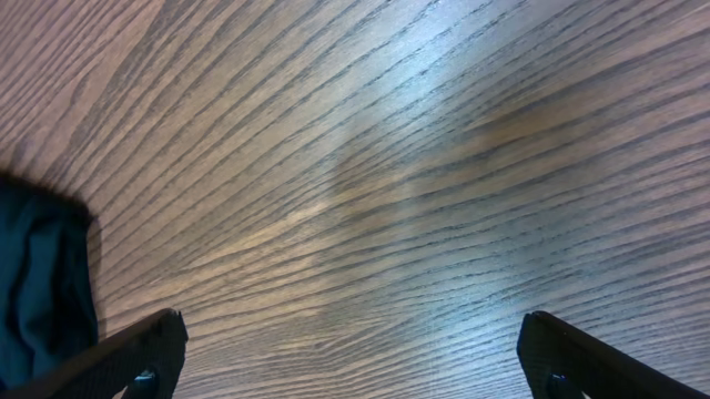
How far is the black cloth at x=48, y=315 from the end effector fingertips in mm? 275 mm.
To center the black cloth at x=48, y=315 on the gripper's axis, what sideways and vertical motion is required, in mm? Left: 219 mm, down: 112 mm.
